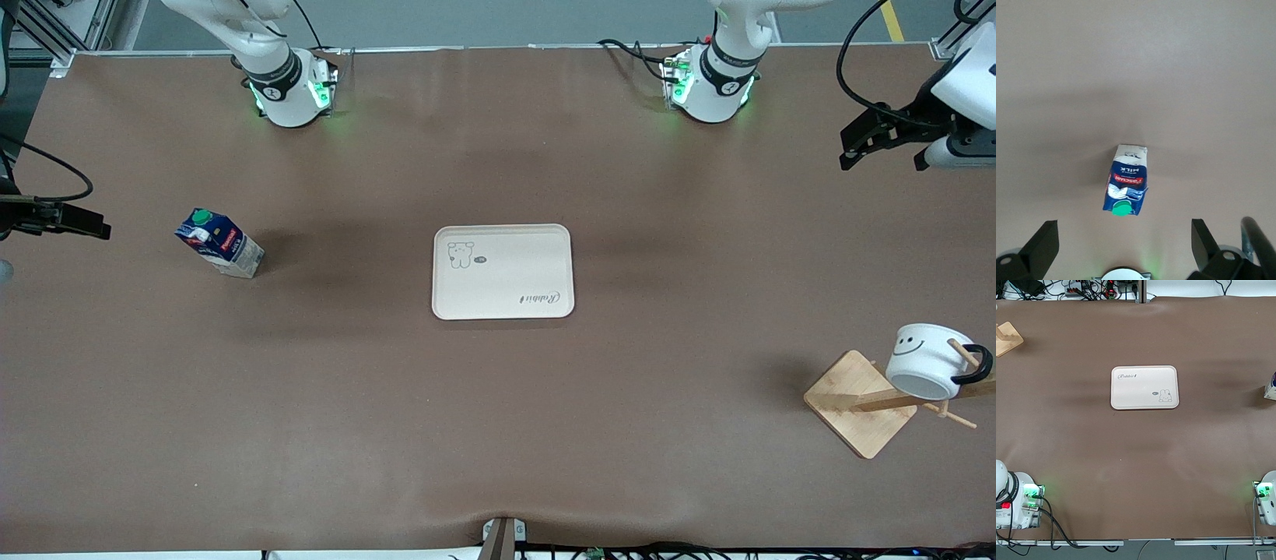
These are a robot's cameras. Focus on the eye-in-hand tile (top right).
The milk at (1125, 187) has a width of 0.072m.
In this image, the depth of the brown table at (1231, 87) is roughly 0.537m.
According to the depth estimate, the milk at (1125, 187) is 0.389m from the camera.
